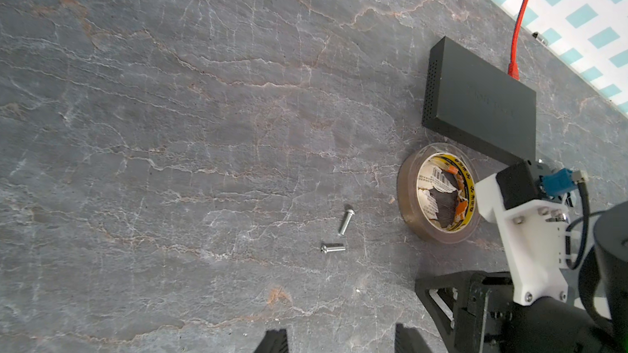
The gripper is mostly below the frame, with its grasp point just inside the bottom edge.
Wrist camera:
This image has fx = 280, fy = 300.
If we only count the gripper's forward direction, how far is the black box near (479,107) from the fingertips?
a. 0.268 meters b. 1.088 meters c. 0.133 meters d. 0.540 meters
a.
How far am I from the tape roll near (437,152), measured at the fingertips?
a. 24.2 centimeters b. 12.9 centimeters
a.
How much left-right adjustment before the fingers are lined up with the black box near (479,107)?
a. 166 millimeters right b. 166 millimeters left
a.
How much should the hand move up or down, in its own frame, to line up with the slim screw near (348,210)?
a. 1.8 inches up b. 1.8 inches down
b.
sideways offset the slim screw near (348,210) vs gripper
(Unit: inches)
0.4 inches right
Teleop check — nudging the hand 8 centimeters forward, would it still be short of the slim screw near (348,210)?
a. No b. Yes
b.
